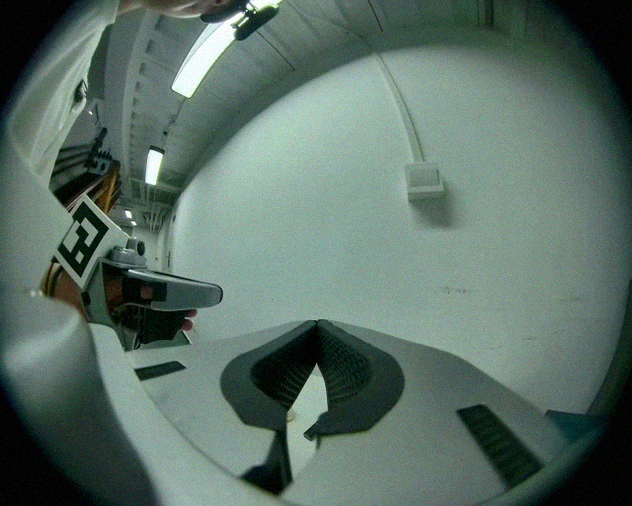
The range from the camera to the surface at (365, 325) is 14.9 inches.
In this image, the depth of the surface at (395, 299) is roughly 13.5 inches.
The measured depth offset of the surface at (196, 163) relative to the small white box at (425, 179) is 60.1 inches.
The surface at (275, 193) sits 24.1 inches from the camera.
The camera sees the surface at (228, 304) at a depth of 31.6 inches.
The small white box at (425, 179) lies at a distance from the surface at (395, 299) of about 11.8 inches.
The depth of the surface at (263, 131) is 28.8 inches.
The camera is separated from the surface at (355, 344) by 2.7 inches.
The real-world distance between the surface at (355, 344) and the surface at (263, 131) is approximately 42.2 inches.
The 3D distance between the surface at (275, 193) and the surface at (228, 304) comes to 27.7 inches.
